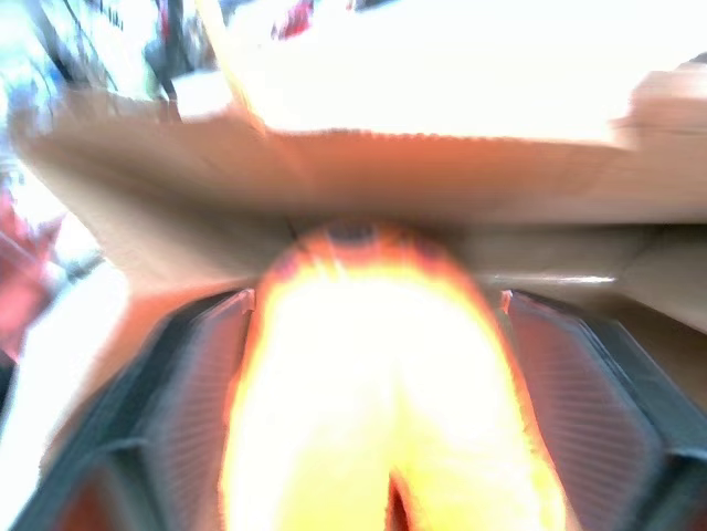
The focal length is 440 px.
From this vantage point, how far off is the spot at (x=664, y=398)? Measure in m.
0.060m.
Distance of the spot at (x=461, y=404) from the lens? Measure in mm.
98mm.
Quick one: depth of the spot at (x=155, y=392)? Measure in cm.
6.1cm.
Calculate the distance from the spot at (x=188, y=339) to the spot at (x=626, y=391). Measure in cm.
6.6cm.
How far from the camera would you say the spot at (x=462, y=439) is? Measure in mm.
95mm.
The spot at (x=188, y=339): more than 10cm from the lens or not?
No.
